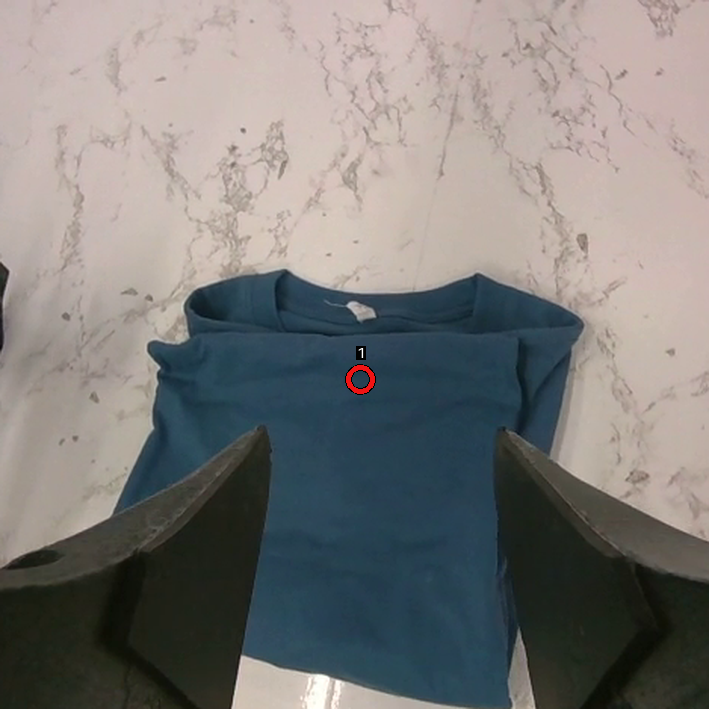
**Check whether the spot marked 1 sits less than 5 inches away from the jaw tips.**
Nope

